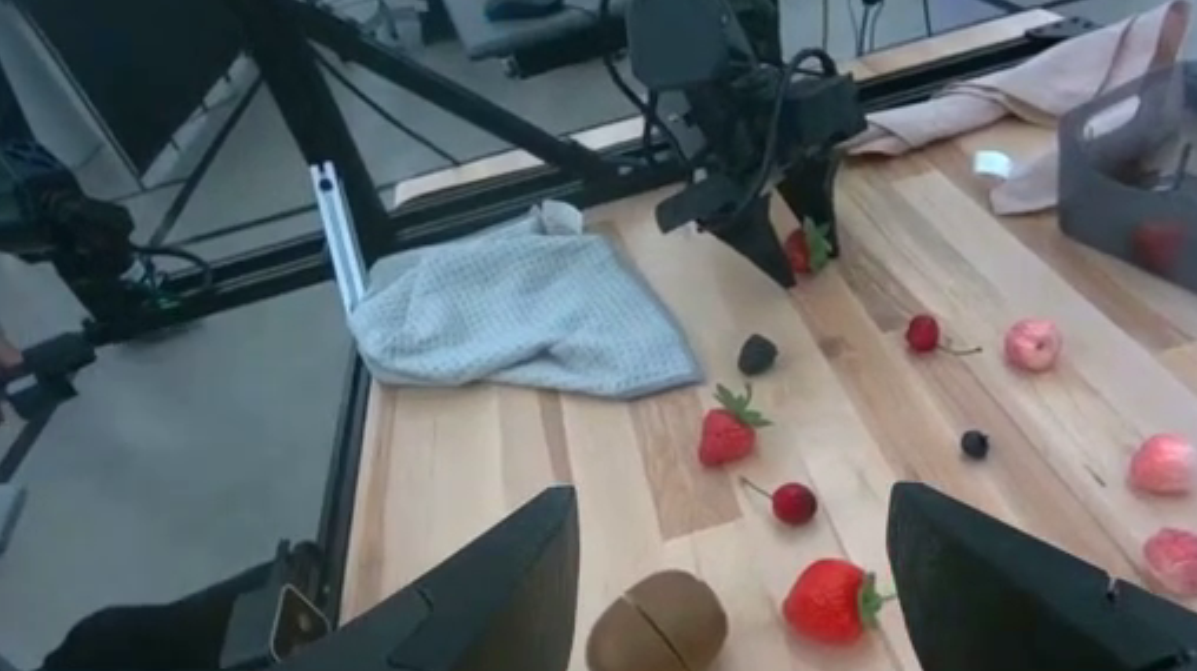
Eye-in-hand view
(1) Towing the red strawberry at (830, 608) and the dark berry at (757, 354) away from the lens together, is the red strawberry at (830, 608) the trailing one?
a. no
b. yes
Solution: b. yes
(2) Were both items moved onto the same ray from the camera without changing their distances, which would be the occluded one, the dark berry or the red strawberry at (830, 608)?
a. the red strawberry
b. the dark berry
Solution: b. the dark berry
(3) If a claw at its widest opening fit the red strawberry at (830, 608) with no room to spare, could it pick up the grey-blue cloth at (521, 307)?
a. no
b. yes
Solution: a. no
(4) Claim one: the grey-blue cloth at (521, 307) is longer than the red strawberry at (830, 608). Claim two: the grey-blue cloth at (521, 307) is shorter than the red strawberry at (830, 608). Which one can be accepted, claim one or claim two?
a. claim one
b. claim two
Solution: a. claim one
